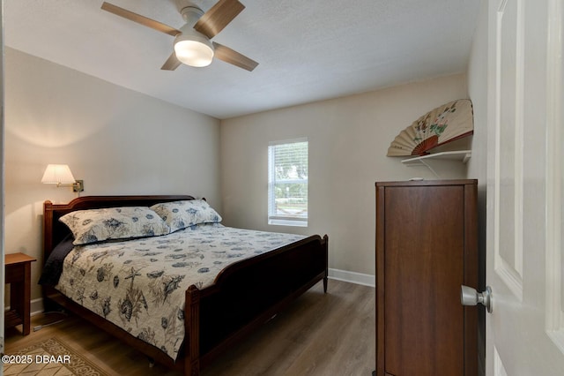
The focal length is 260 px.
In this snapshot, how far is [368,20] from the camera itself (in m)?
2.00

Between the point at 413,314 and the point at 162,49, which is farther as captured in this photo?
the point at 162,49

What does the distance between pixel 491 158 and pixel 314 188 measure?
310 cm

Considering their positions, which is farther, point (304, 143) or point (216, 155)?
point (216, 155)

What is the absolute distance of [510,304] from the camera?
51 cm

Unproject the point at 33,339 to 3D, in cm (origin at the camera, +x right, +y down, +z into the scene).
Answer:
(-204, 124, 212)

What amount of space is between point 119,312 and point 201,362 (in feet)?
2.49

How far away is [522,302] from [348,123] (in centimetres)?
331

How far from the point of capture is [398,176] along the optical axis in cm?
320

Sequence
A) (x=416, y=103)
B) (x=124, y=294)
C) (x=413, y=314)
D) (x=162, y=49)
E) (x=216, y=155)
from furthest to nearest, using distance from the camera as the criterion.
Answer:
1. (x=216, y=155)
2. (x=416, y=103)
3. (x=162, y=49)
4. (x=124, y=294)
5. (x=413, y=314)

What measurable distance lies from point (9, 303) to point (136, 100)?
254 cm

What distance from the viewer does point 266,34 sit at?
2.19m

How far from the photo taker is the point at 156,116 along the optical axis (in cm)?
369

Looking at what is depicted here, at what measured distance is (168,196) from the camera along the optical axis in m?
3.70

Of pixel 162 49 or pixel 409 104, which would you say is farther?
pixel 409 104

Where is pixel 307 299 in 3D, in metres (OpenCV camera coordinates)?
(0.30, 1.27, 2.95)

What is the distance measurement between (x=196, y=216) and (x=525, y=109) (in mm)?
3572

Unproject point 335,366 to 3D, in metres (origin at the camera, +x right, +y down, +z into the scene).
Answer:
(0.38, 1.27, 1.84)

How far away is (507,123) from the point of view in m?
0.56

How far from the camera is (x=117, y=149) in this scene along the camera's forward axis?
325 centimetres

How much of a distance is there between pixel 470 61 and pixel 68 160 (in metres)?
4.22

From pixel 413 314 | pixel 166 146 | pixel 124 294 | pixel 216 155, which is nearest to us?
pixel 413 314

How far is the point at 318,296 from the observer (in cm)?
305
